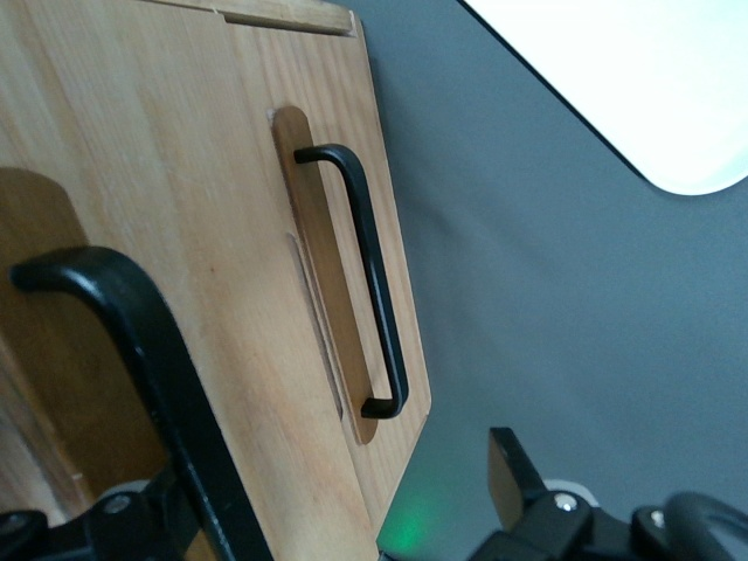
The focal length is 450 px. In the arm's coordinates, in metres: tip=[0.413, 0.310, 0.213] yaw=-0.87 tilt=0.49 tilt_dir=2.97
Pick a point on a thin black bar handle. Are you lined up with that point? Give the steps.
Thin black bar handle: pixel (152, 350)
Spot straight below the gripper: (480, 230)
Error right in the image ~ -0.026 m
Error up in the image ~ 0.057 m, ignoring height (the point only appears below the landing spot because of the viewpoint)
Image right, in the arm's axes = (cos(yaw), sin(yaw)) = (cos(-0.87), sin(-0.87)) = (0.645, -0.764)
Image up, in the arm's axes = (-sin(yaw), cos(yaw)) = (0.764, 0.645)
Move = error right * image right + error up * image up = -0.026 * (0.645, -0.764) + 0.057 * (0.764, 0.645) = (0.027, 0.057) m
New position = tip + move = (0.413, 0.310) + (0.027, 0.057) = (0.440, 0.367) m
Length of the move = sqrt(0.027**2 + 0.057**2) = 0.063 m
Lined up (within 0.02 m)? 0.063 >= 0.02, so no
